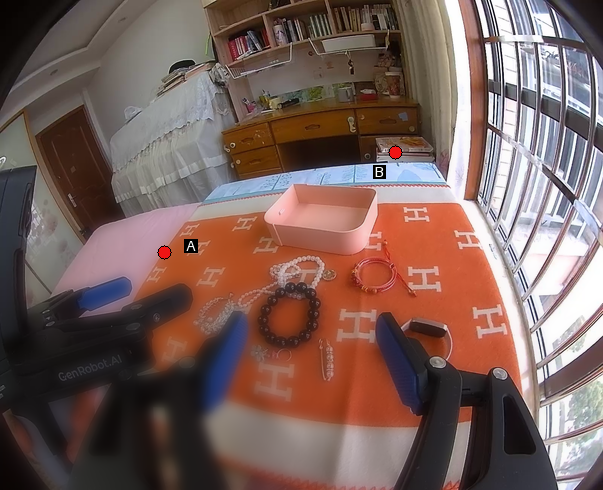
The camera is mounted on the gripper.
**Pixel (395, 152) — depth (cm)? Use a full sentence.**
Relative to the camera, pixel (395, 152) sits at a depth of 89.2 centimetres.

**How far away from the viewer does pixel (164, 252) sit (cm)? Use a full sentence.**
The camera sees pixel (164, 252) at a depth of 48.7 centimetres.

